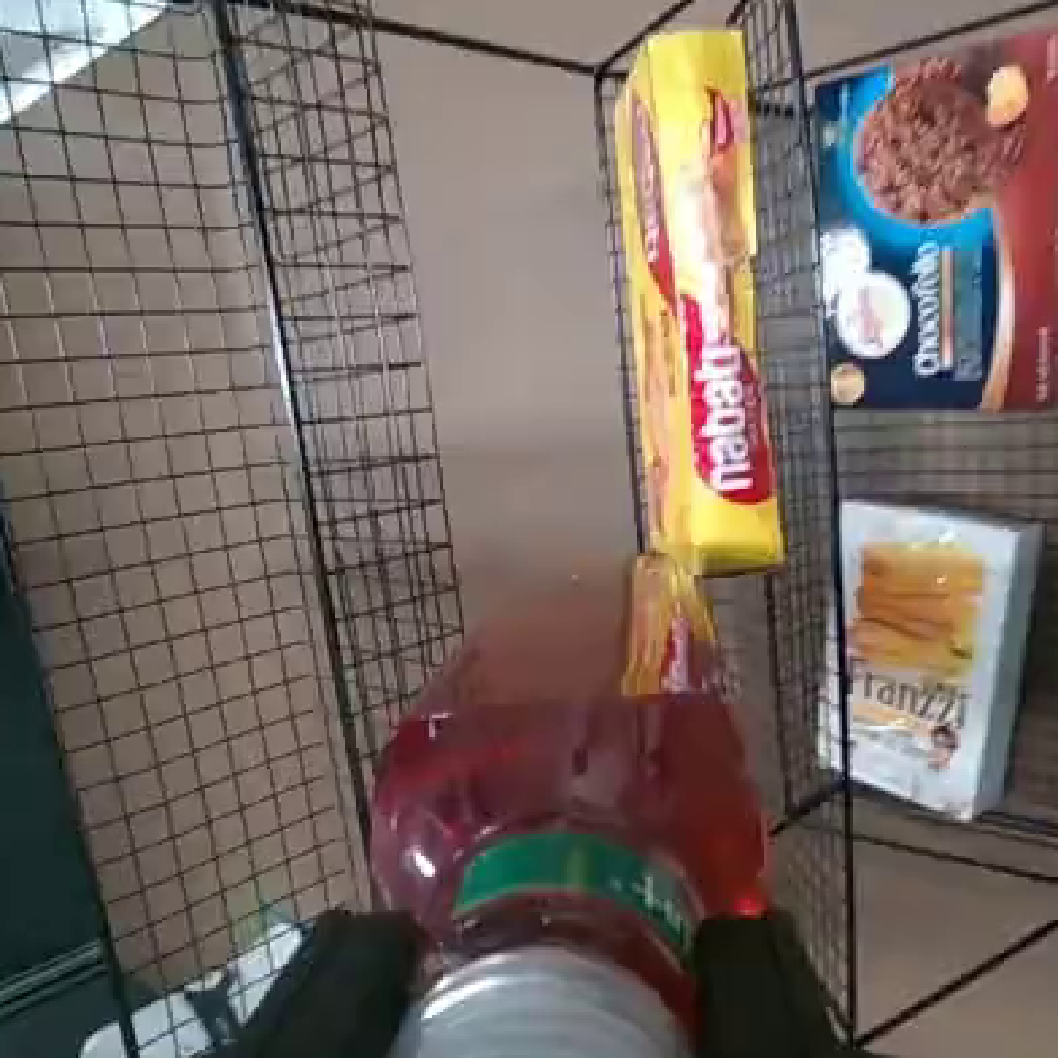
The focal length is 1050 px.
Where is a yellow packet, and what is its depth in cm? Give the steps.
Position in the image: (703, 309)
Edges: (673, 34), (716, 572)
Size in the image = √((716 - 673)² + (572 - 34)²) = 540 px
Real size ≈ 19.5 cm
Depth = focal length × real size / size in the image = 1050 × 19.5 / 540 = 37.9 cm
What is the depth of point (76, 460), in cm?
132.3
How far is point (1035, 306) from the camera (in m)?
0.461
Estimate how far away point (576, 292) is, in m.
0.715
